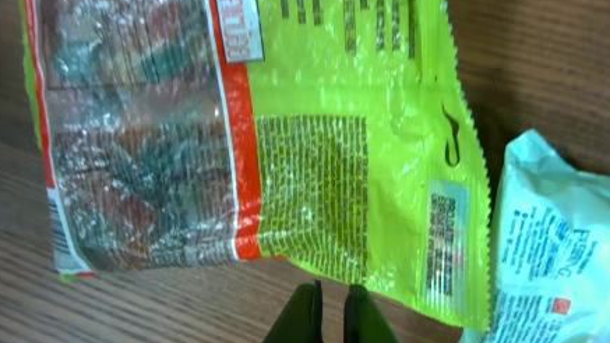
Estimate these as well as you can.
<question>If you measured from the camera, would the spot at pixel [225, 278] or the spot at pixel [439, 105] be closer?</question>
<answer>the spot at pixel [439, 105]</answer>
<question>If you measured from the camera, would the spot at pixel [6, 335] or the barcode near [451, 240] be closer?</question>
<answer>the barcode near [451, 240]</answer>
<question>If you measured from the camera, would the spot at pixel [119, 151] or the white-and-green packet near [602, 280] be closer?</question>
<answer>the white-and-green packet near [602, 280]</answer>
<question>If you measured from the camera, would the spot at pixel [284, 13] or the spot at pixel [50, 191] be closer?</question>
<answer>the spot at pixel [284, 13]</answer>
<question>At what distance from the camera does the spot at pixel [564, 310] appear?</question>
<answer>about 13.3 centimetres</answer>
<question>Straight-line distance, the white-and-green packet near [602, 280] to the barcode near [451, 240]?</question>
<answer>about 4.2 centimetres</answer>
